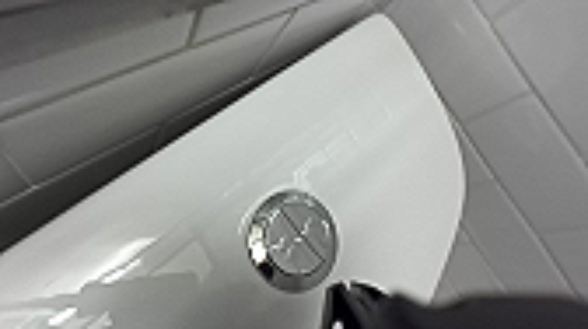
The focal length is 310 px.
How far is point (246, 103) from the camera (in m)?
0.216
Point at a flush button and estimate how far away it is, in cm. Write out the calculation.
Location: (288, 239)
Endpoints: (260, 209), (324, 274)
Size in pixels = √((324 − 260)² + (274 − 209)²) = 91 px
Real size ≈ 5.9 cm
Depth = focal length × real size / size in pixels = 310 × 5.9 / 91 = 20.1 cm
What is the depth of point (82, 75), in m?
0.114
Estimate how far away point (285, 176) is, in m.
0.212
